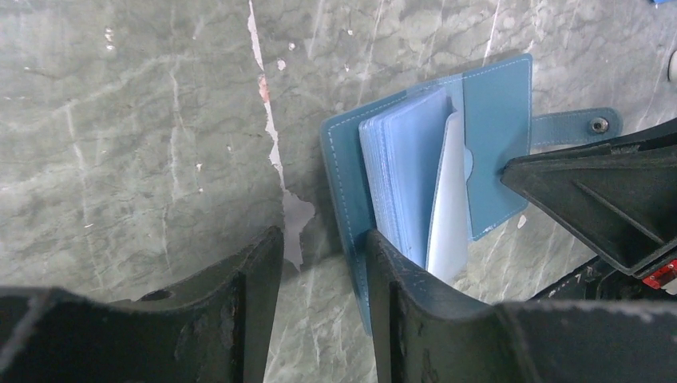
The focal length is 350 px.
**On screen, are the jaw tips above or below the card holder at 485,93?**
below

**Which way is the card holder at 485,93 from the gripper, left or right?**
right

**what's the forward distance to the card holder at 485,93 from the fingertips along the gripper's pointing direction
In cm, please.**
8.8cm

